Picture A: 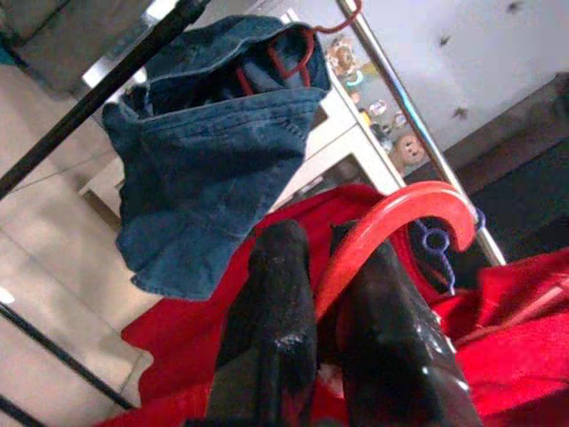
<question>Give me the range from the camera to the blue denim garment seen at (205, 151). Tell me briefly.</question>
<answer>44.6 cm.</answer>
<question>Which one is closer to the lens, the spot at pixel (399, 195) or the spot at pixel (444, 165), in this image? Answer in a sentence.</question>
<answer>It looks like the spot at pixel (399, 195) is nearer.</answer>
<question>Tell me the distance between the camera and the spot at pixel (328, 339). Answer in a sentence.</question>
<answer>It's roughly 7.1 cm from the lens.</answer>
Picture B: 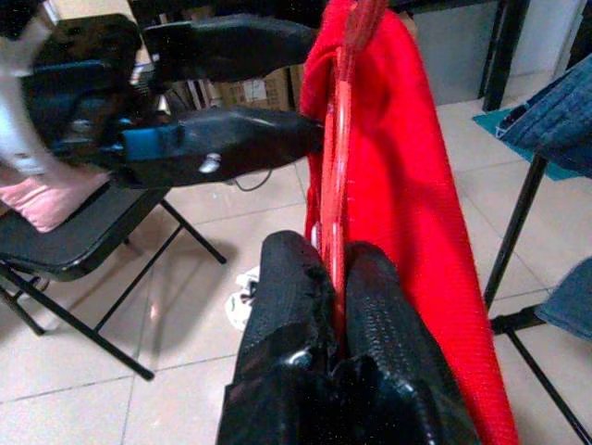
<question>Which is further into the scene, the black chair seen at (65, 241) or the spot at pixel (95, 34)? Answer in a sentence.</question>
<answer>It would be the black chair seen at (65, 241).</answer>
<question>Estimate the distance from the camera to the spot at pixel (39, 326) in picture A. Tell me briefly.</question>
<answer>Close to 81.0 cm.</answer>
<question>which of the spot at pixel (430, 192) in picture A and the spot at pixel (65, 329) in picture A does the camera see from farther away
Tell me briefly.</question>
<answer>The spot at pixel (65, 329) in picture A.</answer>
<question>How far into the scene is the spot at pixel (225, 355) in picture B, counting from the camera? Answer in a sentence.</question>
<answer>It's about 92.8 cm away.</answer>
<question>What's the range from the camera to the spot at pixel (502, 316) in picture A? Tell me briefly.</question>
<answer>Roughly 35.2 cm from the viewpoint.</answer>
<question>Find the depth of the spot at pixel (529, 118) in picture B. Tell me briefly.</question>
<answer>Maybe 41.8 cm.</answer>
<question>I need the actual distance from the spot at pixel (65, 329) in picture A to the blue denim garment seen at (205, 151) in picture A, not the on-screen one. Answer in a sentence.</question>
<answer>My estimate is 68.9 cm.</answer>
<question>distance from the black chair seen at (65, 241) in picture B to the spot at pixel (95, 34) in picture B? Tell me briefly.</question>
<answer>Best guess: 81.0 cm.</answer>
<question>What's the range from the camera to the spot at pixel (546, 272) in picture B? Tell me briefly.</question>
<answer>Somewhere near 96.0 cm.</answer>
